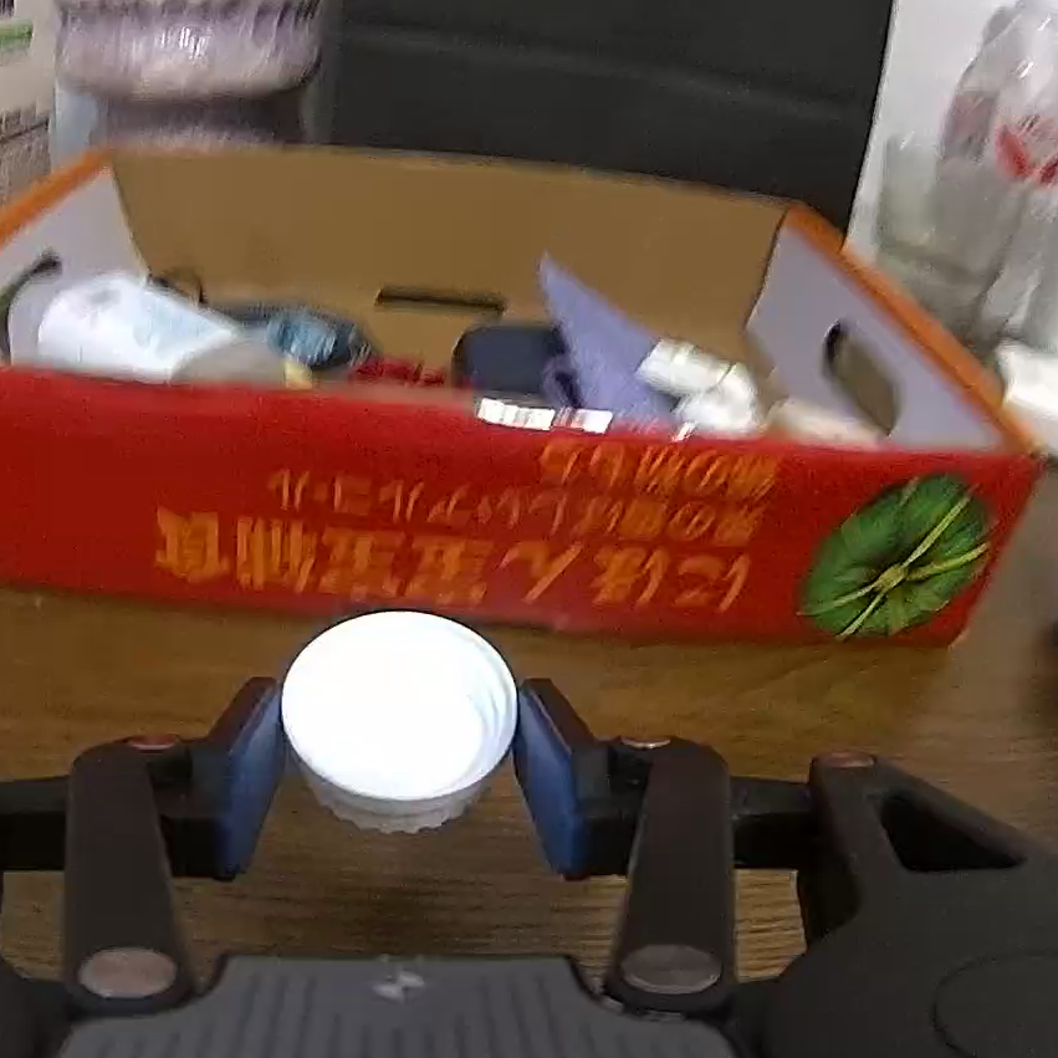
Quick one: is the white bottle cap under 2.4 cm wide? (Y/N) N
